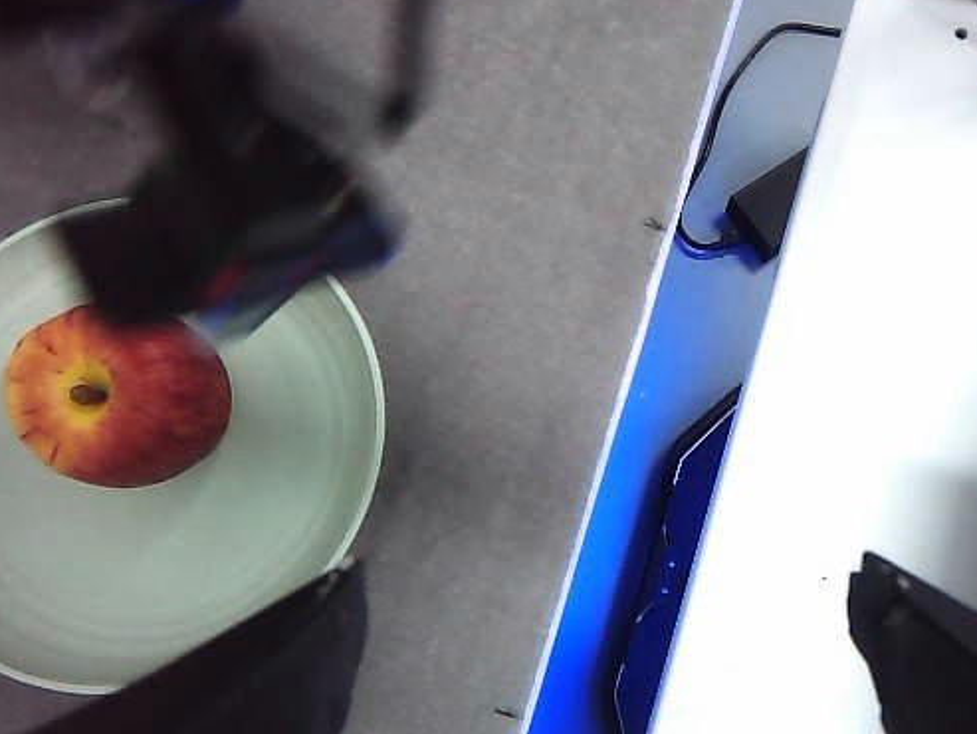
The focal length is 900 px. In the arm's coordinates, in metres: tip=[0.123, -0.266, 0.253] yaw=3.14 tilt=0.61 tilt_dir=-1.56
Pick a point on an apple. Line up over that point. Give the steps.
Apple: at (117, 407)
Spot straight below the gripper: (620, 616)
Error right in the image ≈ -0.184 m
Error up in the image ≈ 0.076 m
Image right, in the arm's axes = (cos(yaw), sin(yaw)) = (cos(3.14), sin(3.14)) = (-1.000, 0.002)
Image up, in the arm's axes = (-sin(yaw), cos(yaw)) = (-0.002, -1.000)
Move = error right × image right + error up × image up = -0.184 × (-1.000, 0.002) + 0.076 × (-0.002, -1.000) = (0.184, -0.076) m
Target = tip + move = (0.123, -0.266) + (0.184, -0.076) = (0.307, -0.342) m
Length of the move = √(0.184² + (-0.076)²) = 0.199 m
Lined up already (within 0.02 m)? 0.199 ≥ 0.02, so no
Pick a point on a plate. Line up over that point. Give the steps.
Plate: at (92, 582)
Spot straight below the gripper: (620, 616)
Error right in the image ≈ -0.211 m
Error up in the image ≈ 0.016 m
Image right, in the arm's axes = (cos(yaw), sin(yaw)) = (cos(3.14), sin(3.14)) = (-1.000, 0.002)
Image up, in the arm's axes = (-sin(yaw), cos(yaw)) = (-0.002, -1.000)
Move = error right × image right + error up × image up = -0.211 × (-1.000, 0.002) + 0.016 × (-0.002, -1.000) = (0.211, -0.016) m
Target = tip + move = (0.123, -0.266) + (0.211, -0.016) = (0.334, -0.282) m
Length of the move = √(0.211² + (-0.016)²) = 0.212 m
Lined up already (within 0.02 m)? 0.212 ≥ 0.02, so no
